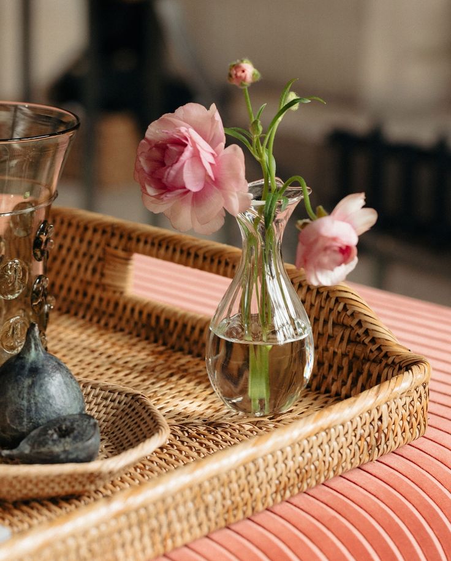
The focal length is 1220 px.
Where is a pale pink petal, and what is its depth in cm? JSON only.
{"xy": [232, 179], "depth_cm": 66.9}
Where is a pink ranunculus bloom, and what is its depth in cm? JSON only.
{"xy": [191, 169], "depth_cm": 66.4}
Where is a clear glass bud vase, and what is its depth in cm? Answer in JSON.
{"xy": [261, 320], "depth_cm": 73.2}
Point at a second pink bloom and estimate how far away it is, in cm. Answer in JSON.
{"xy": [334, 241], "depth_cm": 65.1}
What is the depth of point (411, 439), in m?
0.747
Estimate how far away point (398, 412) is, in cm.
72.3
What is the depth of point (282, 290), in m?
0.737
